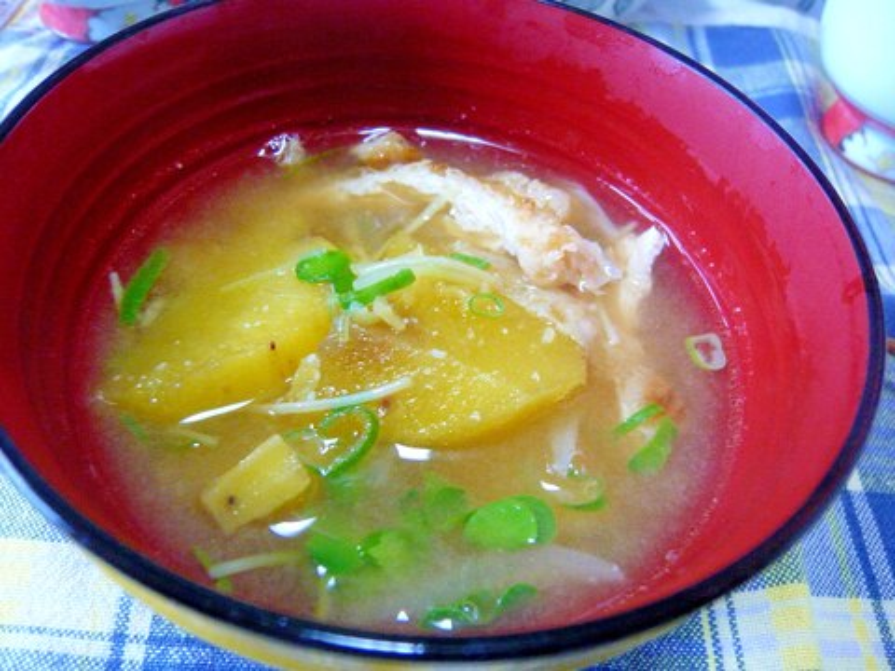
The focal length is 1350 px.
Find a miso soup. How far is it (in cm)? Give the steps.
Location: (411, 390)
Edge pixels: (97, 368), (718, 418)
Apparent size = √((718 - 97)² + (418 - 368)²) = 623 px
Actual size ≈ 8.5 cm
Distance from the camera = focal length · actual size / apparent size = 1350 · 8.5 / 623 = 18.4 cm
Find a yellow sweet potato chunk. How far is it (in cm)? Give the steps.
Location: (457, 368)
Edge pixels: (323, 368), (586, 368)
Apparent size = 586 - 323 = 263 px
Actual size ≈ 3.6 cm
Distance from the camera = focal length · actual size / apparent size = 1350 · 3.6 / 263 = 18.5 cm
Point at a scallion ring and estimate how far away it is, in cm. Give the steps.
Location: (140, 286)
Edge pixels: (122, 323), (163, 248)
Apparent size = √((163 - 122)² + (323 - 248)²) = 85 px
Actual size ≈ 1.2 cm
Distance from the camera = focal length · actual size / apparent size = 1350 · 1.2 / 85 = 19.1 cm
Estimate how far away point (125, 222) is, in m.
0.205
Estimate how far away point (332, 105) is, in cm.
22.6
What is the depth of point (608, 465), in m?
0.186
